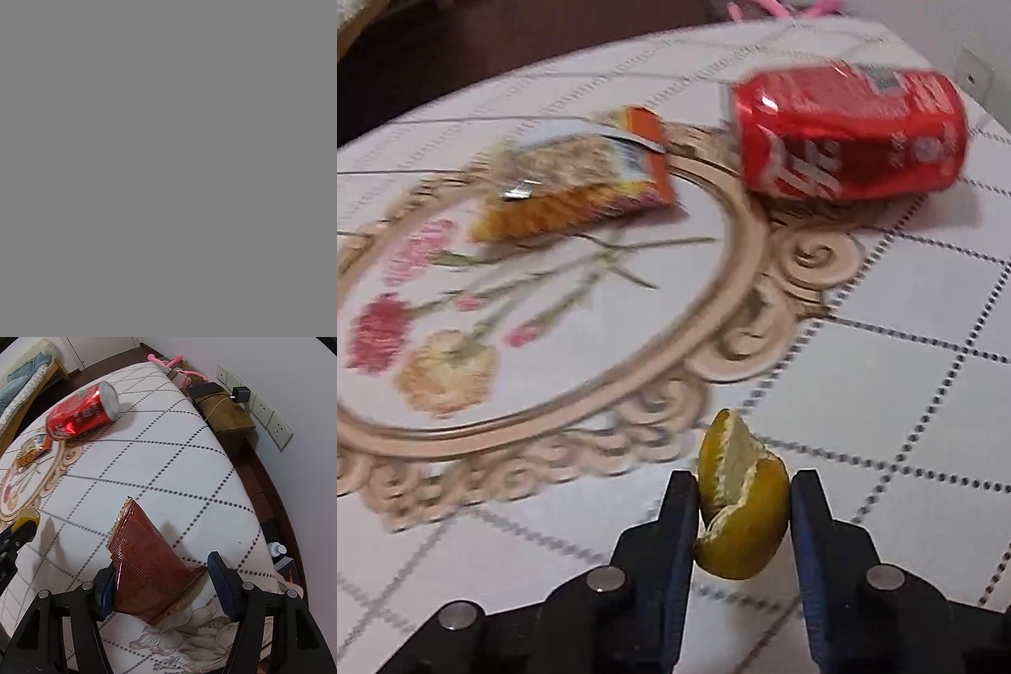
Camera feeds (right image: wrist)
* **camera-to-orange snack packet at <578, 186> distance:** 8.9 in
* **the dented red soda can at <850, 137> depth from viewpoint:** 7.4 in
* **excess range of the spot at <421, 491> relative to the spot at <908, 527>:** 1.1 in
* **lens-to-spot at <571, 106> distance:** 12.0 in
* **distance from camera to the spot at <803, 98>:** 7.7 in
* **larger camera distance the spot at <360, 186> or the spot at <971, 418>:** The spot at <360, 186>
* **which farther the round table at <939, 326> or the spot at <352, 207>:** The spot at <352, 207>
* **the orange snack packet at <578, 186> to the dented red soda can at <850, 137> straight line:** 5.0 in
